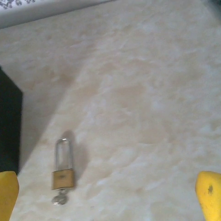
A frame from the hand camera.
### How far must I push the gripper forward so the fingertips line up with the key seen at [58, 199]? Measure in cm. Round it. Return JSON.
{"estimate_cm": 11}

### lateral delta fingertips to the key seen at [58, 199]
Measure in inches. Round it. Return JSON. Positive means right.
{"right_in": -3}

